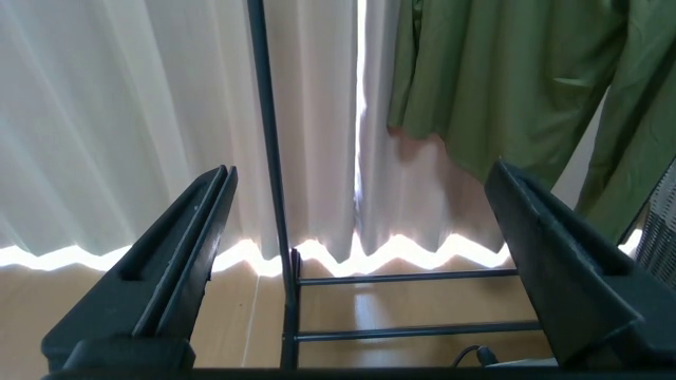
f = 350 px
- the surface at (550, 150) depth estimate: 527 millimeters
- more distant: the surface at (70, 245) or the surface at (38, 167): the surface at (70, 245)
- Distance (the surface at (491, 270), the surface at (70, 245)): 1253 millimeters
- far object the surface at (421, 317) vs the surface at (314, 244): the surface at (314, 244)
